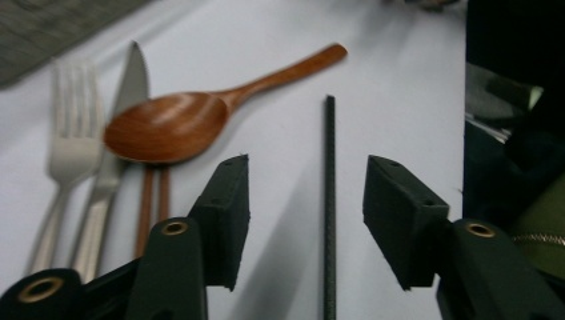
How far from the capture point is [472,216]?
0.235 metres

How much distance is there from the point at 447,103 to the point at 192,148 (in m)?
0.195

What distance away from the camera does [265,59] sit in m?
0.217

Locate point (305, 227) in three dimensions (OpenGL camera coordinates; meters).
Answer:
(0.012, -0.034, -0.147)

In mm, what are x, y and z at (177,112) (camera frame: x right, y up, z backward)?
(-55, 25, -151)

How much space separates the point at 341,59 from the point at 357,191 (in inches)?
4.58

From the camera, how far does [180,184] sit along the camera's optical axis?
14.8 cm

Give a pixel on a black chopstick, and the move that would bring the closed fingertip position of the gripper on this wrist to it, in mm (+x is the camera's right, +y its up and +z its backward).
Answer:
(328,200), offset (15, -14, -42)

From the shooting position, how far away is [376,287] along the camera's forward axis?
136 mm

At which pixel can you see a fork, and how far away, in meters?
(69, 146), 0.146 meters

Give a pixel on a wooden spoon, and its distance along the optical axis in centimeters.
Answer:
(180, 123), 14.9 centimeters

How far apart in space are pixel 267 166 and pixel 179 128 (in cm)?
5.1

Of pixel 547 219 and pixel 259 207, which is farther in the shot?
pixel 547 219

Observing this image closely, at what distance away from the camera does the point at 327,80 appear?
0.709ft

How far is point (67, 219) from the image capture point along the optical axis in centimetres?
12.7

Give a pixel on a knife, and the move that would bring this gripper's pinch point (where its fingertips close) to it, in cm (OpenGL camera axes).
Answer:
[132,82], offset (-10.3, 5.6, -6.6)

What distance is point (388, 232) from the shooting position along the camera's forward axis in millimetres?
84

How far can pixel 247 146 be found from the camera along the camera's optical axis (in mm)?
169

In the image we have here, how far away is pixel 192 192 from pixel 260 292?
2.30 inches

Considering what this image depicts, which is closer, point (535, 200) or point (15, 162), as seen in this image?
point (15, 162)

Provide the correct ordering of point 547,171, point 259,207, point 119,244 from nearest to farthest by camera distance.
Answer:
point 119,244 < point 259,207 < point 547,171
